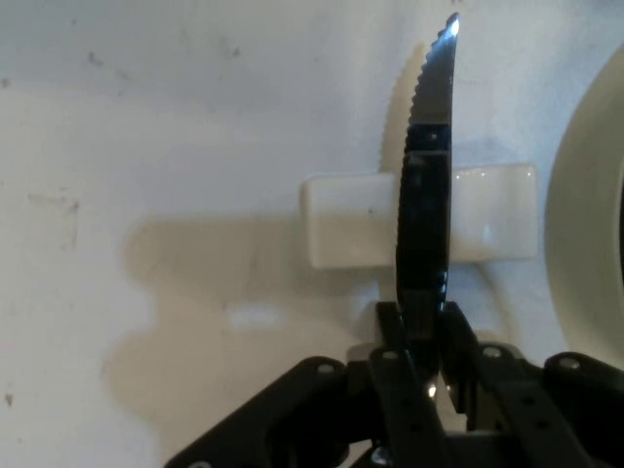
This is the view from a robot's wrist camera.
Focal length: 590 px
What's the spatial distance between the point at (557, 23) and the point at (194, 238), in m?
Around 0.146 m.
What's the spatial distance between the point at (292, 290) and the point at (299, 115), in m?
Around 0.063 m.
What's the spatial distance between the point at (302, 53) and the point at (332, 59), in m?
Around 0.011 m.
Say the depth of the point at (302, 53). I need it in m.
It's 0.208 m away.
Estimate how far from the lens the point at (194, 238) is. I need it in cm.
The point at (194, 238) sits about 21.5 cm away.
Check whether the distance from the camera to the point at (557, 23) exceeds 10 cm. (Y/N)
Y
